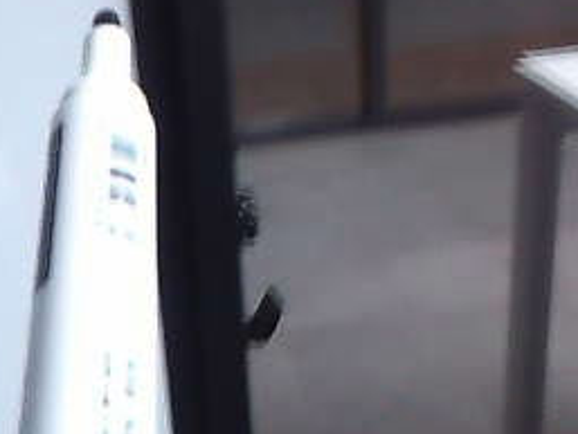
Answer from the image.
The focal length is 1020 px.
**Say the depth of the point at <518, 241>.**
1355 millimeters

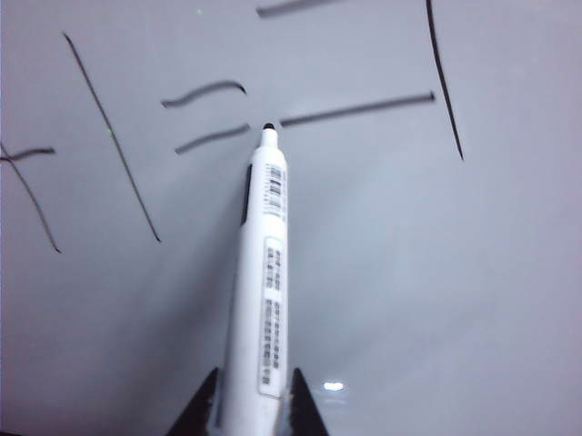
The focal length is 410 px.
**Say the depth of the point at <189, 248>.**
226 millimeters

